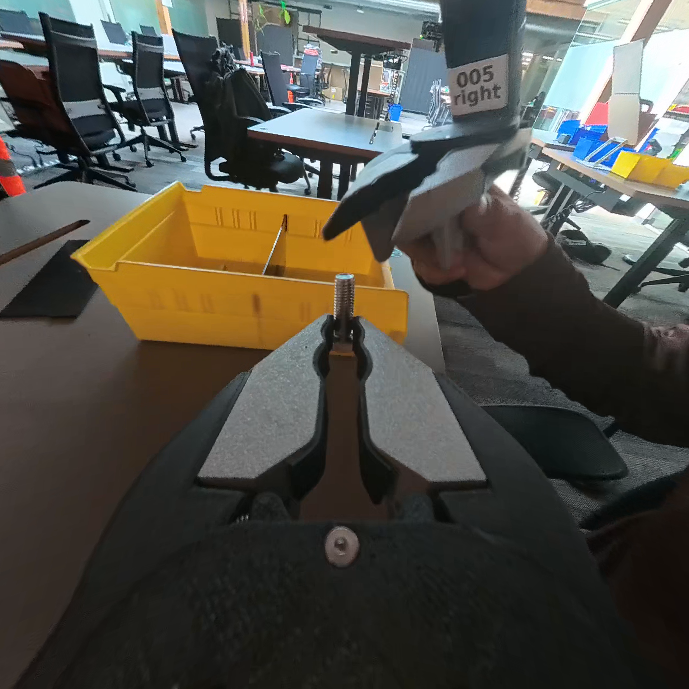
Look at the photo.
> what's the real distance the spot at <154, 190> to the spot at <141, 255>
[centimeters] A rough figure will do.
~297 centimeters
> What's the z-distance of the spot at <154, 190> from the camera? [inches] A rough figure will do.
~101 inches
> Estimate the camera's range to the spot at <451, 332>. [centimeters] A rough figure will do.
~164 centimeters
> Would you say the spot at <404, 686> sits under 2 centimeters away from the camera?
no
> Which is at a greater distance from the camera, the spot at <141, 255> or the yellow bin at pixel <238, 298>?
the spot at <141, 255>
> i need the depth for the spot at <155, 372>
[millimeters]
~286 millimeters
